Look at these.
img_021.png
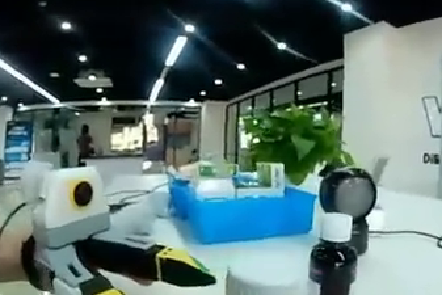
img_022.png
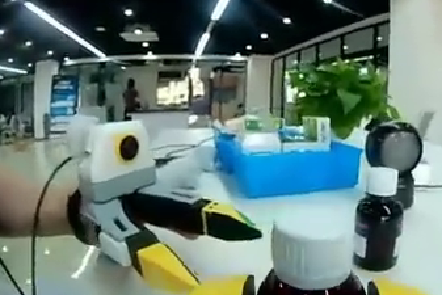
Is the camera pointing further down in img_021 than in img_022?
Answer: no
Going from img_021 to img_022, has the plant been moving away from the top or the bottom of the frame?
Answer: the bottom
